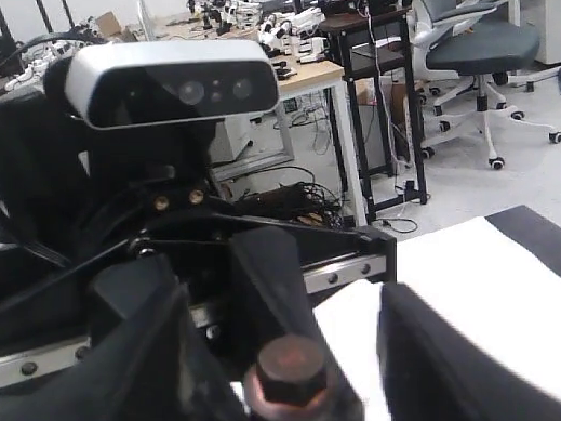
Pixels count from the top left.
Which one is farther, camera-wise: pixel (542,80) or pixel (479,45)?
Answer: pixel (542,80)
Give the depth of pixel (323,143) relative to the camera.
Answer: 320 cm
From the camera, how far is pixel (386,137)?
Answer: 257 cm
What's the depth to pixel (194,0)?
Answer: 367 cm
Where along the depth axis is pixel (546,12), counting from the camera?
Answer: 321 cm
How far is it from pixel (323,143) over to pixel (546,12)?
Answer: 160 cm
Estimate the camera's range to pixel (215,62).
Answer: 19 cm
